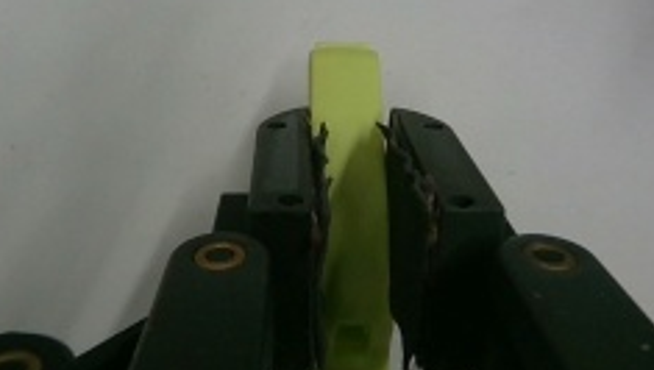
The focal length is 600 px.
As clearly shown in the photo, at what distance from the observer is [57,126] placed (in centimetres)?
12.8

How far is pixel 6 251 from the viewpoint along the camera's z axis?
0.118 m

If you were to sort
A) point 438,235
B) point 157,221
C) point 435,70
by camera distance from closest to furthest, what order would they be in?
1. point 438,235
2. point 157,221
3. point 435,70

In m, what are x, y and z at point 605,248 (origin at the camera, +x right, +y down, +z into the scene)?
(0.061, 0.014, 0.137)

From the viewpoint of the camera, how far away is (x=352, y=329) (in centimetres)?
9.5

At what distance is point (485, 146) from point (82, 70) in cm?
9.5

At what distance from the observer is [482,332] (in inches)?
3.19

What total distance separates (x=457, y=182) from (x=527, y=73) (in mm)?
79

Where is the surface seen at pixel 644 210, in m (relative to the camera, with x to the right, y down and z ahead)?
(0.072, 0.005, 0.141)

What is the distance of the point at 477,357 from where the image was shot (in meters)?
0.083

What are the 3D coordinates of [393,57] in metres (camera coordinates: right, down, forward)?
(0.016, -0.031, 0.146)

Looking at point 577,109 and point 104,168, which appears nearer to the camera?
point 104,168

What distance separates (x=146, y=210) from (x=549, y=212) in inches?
3.47

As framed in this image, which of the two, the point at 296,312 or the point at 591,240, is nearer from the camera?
the point at 296,312

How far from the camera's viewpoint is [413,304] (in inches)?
3.29

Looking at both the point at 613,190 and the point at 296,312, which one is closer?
the point at 296,312

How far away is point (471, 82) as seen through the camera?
0.147m

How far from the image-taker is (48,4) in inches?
5.44

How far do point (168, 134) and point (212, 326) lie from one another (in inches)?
3.07

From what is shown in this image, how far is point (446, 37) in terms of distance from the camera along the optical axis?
150mm

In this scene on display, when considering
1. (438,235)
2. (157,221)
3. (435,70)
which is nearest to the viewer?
(438,235)

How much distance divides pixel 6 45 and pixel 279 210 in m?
0.094
